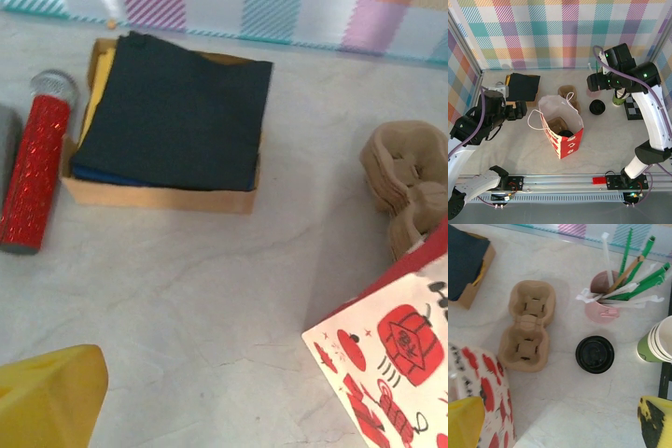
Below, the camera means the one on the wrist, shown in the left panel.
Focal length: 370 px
How far apart sideways are the gripper tips and the red cylinder seen at x=32, y=173, and in what direction? Answer in a sentence.
The left-right offset of the red cylinder seen at x=32, y=173 with respect to the end effector is 26.4 cm left.
If the end effector travels 20 cm straight along where it's pointed, does it stop short of the red cylinder seen at x=32, y=173? Return a boolean.
true
